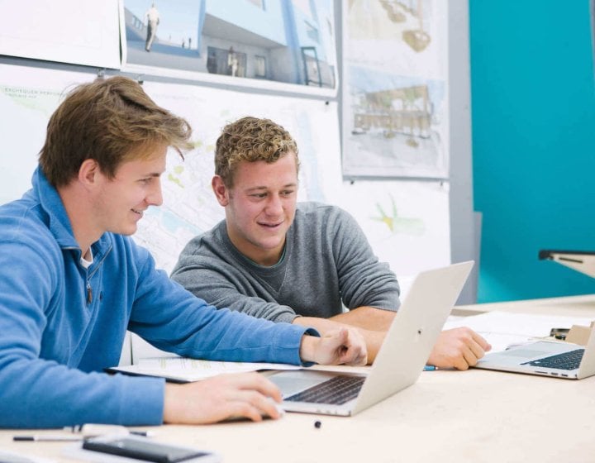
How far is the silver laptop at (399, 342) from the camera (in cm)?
117.4
